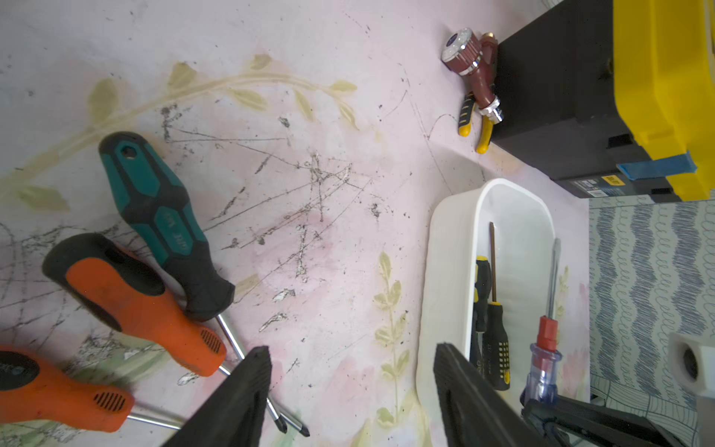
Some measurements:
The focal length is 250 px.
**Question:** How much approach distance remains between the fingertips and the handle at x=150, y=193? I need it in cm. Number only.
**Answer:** 6.1

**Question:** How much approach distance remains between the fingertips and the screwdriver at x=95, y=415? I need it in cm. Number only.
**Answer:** 1.0

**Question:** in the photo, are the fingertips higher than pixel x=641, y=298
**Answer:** no

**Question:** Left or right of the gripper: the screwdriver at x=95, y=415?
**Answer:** left

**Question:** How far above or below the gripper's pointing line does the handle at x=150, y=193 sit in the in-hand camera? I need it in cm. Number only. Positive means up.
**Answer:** +3.9

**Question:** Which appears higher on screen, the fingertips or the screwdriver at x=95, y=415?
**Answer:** the fingertips

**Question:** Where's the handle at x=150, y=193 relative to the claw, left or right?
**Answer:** left

